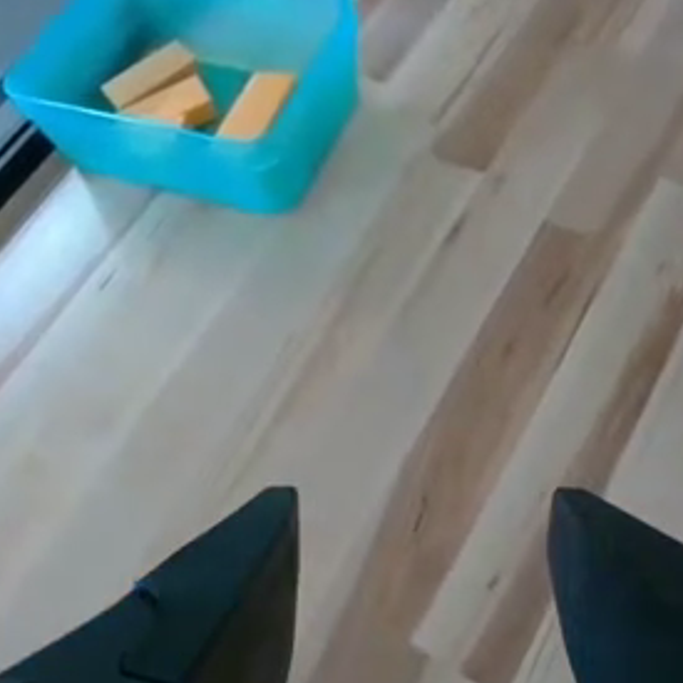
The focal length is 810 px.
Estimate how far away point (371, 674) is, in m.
0.338
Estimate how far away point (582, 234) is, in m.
0.423
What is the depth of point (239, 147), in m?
0.414
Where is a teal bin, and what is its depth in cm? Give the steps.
Location: (262, 23)
Edges: (15, 66), (355, 104)
Apparent size = √((355 − 15)² + (104 − 66)²) = 342 px
Actual size ≈ 20.4 cm
Distance from the camera = focal length × actual size ÷ apparent size = 810 × 20.4 ÷ 342 = 48.3 cm
